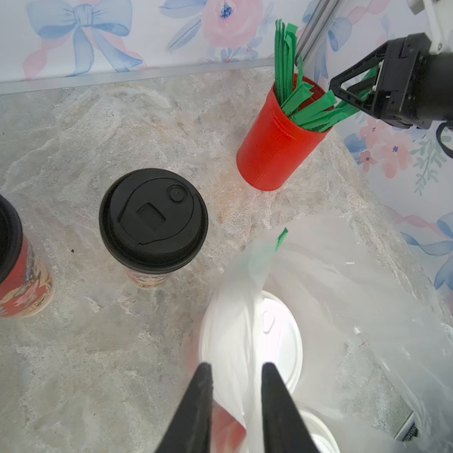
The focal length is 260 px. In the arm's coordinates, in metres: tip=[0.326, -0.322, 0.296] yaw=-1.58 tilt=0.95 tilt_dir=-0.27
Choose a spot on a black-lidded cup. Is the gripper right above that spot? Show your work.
Black-lidded cup: pixel (152, 208)
Going straight down, the gripper lands at: (164, 360)
Gap right in the picture ≈ -0.040 m
Gap up in the picture ≈ 0.107 m
Picture right, in the arm's axes = (cos(yaw), sin(yaw)) = (cos(-1.58), sin(-1.58)) = (-0.009, -1.000)
Picture up, in the arm's axes = (-sin(yaw), cos(yaw)) = (1.000, -0.009)
Move = gap right × picture right + gap up × picture up = -0.040 × (-0.009, -1.000) + 0.107 × (1.000, -0.009) = (0.107, 0.039) m
Target = tip + move = (0.326, -0.322) + (0.107, 0.039) = (0.433, -0.283) m
Length of the move = √(0.107² + 0.039²) = 0.114 m
Lined up (within 0.02 m)? 0.114 ≥ 0.02, so no
